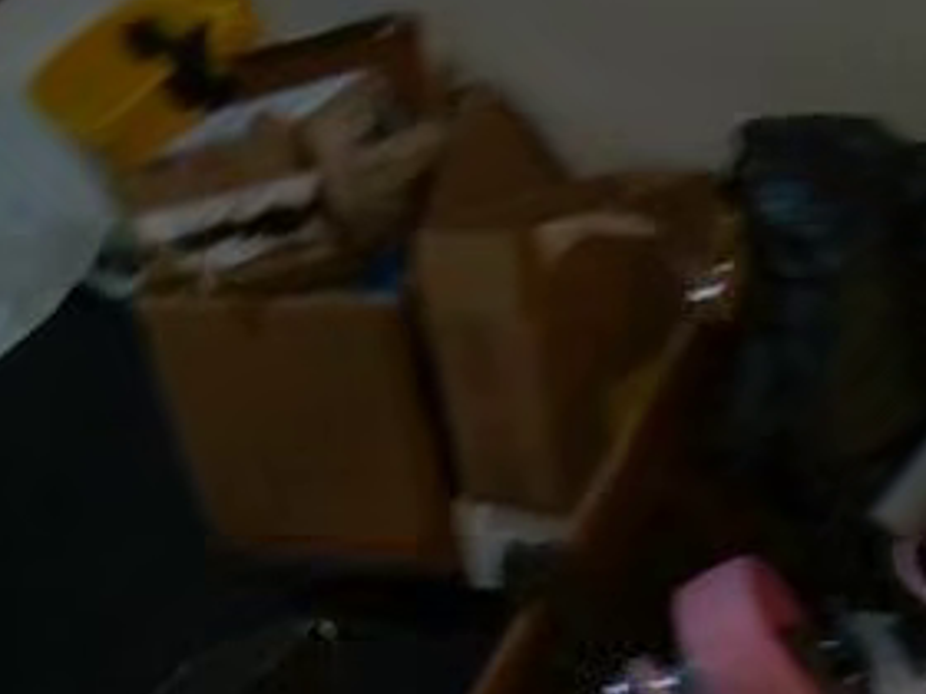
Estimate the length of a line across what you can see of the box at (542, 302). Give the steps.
True span: about 24.9 cm
Edges: (473, 493), (587, 179)
Span in the image = sqrt((587 - 473)^2 + (493 - 179)^2) = 334 px
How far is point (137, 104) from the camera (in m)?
1.295
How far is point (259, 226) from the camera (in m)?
0.981
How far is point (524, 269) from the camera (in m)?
0.894
